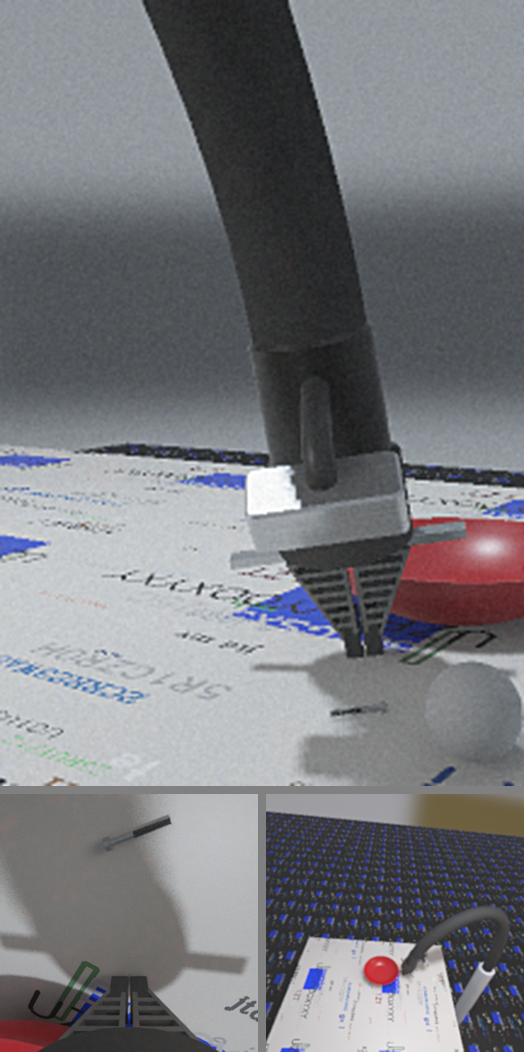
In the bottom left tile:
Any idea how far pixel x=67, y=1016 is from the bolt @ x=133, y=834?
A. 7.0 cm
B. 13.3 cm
B.
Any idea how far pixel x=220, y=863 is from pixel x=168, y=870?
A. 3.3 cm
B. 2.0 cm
B.
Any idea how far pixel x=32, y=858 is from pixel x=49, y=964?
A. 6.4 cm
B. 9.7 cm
A.
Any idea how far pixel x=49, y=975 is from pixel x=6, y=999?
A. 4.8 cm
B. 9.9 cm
A.
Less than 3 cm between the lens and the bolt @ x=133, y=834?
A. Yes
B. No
B.
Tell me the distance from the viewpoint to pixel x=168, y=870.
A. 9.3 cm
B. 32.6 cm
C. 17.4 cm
A.
